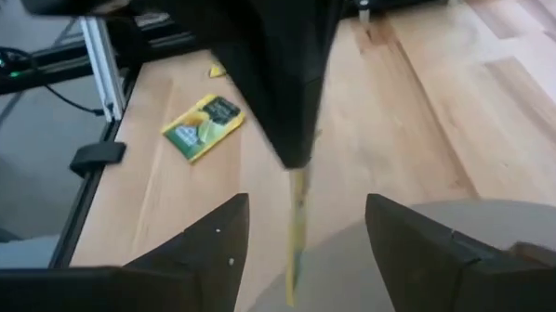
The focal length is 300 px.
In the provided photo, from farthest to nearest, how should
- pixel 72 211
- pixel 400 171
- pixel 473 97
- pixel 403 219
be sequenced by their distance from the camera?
pixel 72 211 > pixel 473 97 > pixel 400 171 > pixel 403 219

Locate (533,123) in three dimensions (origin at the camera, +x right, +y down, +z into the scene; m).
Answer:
(0.210, -0.026, 0.242)

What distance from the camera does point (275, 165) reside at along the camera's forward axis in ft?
0.895

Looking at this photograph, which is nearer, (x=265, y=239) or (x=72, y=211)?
(x=265, y=239)

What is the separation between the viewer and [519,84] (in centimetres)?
26.8

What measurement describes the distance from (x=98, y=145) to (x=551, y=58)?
463 mm

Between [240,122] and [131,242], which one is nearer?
[131,242]

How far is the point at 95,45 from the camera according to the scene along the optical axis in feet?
1.159

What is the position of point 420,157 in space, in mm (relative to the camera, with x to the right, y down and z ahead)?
(118, 1, 246)

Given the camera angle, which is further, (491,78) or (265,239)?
(491,78)

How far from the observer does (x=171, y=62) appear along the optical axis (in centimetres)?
41.2

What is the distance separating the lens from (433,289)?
0.222 ft

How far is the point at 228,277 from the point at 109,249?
9.03 inches

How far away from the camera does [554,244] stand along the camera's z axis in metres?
0.188

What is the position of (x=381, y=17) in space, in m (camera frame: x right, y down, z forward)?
(0.130, -0.174, 0.373)

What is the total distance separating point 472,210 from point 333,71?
0.194 meters

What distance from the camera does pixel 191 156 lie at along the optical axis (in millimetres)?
295

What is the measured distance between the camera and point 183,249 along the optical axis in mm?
64

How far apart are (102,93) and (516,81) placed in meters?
0.438

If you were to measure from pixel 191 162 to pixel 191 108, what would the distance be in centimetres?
7.6

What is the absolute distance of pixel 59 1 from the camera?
101mm

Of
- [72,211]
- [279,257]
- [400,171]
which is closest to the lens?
[279,257]

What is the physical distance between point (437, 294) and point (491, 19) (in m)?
0.379
